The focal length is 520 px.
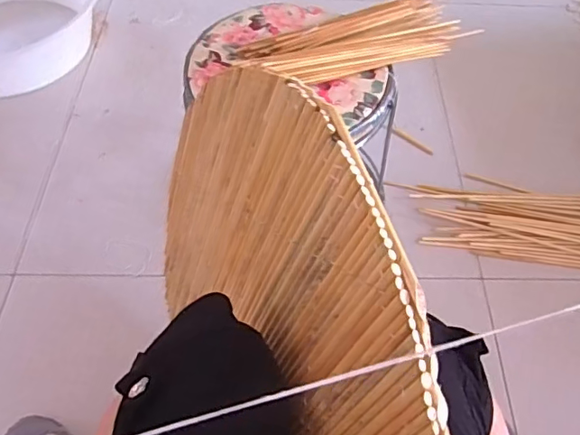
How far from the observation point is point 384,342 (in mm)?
345

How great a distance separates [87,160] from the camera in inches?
40.48

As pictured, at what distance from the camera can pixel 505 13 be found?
1.264m

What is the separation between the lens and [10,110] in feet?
3.542

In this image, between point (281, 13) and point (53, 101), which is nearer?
point (281, 13)

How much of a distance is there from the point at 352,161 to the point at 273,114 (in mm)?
118

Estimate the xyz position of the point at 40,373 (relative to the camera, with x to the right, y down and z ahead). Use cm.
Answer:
(-38.3, 23.8, 84.7)

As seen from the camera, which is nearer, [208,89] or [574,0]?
[208,89]

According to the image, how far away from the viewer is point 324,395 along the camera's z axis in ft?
1.338

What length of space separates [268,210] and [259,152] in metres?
0.055

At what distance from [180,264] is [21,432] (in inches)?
12.21

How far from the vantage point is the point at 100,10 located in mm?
1276

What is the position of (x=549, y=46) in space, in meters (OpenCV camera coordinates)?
(0.637, -0.418, 1.220)

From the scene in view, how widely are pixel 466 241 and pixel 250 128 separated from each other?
0.585 metres

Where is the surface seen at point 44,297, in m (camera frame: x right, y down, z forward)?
(-0.398, 0.128, 0.885)

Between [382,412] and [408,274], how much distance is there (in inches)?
3.74

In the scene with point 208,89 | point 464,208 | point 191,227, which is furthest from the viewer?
point 464,208

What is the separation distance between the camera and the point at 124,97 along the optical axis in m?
1.123

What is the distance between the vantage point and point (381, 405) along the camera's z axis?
35.2 centimetres

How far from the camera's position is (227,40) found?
73.8 cm

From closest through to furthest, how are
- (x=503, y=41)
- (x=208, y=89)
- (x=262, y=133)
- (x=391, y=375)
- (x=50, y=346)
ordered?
(x=391, y=375) → (x=262, y=133) → (x=208, y=89) → (x=50, y=346) → (x=503, y=41)

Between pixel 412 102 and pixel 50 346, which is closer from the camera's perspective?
pixel 50 346

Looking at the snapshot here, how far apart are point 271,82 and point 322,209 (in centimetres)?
13.2
